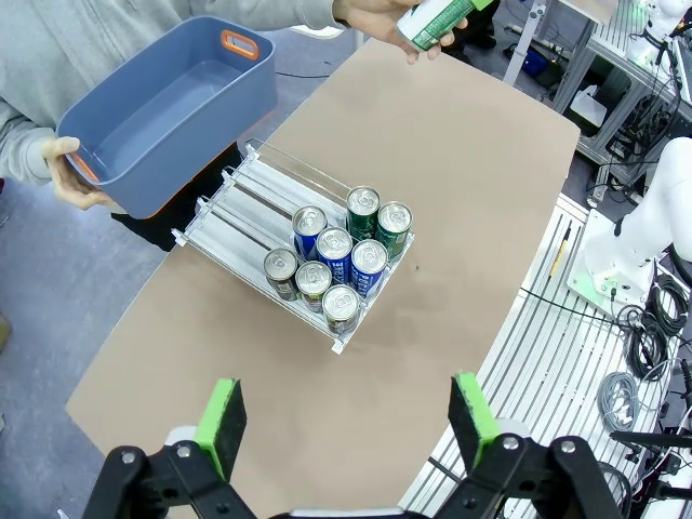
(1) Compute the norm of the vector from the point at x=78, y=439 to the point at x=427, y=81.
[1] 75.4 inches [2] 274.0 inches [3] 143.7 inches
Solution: 1
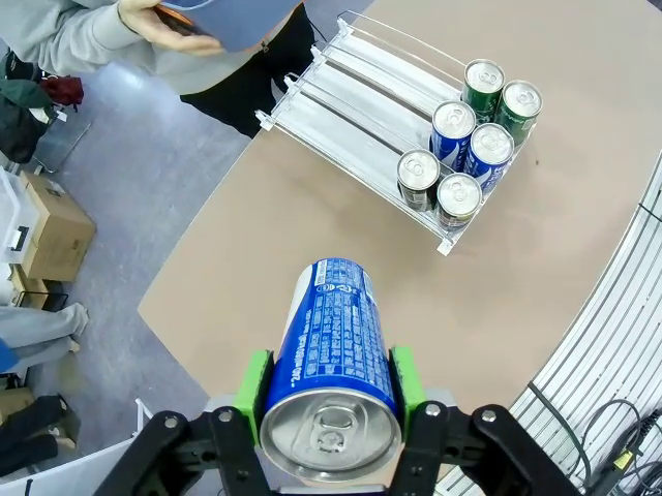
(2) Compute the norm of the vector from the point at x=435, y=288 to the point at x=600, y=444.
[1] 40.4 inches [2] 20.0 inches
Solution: 2
